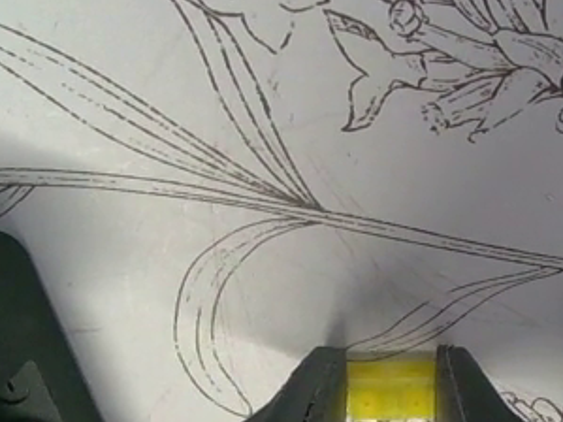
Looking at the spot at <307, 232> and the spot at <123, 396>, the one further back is the spot at <123, 396>.
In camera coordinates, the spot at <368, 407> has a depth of 148 mm.
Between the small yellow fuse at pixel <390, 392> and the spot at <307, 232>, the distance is 37 mm.
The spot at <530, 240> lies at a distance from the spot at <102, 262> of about 82 mm.
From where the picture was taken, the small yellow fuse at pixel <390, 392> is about 146 mm away.
